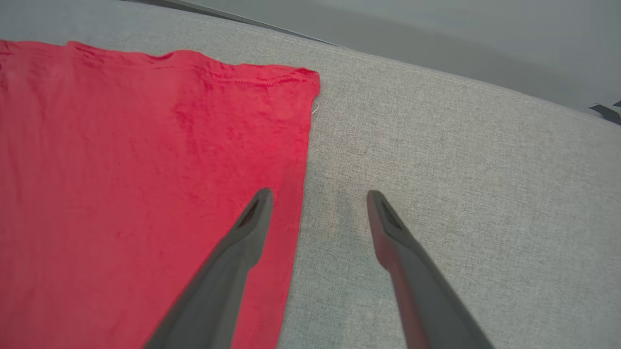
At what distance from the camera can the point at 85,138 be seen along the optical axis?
0.645 ft

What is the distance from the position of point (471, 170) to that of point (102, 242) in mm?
300

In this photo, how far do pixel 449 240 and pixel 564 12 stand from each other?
0.275 m

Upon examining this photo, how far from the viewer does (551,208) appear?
18.9 cm

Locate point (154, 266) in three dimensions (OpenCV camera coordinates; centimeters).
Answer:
(-12.0, 7.2, 18.1)

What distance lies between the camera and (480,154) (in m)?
0.192

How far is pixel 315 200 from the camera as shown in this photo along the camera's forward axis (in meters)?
0.189

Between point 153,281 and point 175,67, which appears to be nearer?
point 153,281

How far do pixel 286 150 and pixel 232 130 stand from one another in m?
0.049

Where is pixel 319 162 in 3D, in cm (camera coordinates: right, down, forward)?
(0.9, -0.9, 19.2)

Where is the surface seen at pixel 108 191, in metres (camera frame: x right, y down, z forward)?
(-0.163, 0.015, 0.190)

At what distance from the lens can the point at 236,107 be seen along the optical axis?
0.663 feet

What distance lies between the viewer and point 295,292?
183 mm

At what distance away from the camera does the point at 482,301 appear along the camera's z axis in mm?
183

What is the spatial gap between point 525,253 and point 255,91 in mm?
261

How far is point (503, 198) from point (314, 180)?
15.4 centimetres

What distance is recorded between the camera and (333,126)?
0.195 m

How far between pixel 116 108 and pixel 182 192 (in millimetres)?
96

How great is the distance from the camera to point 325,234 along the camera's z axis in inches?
7.33
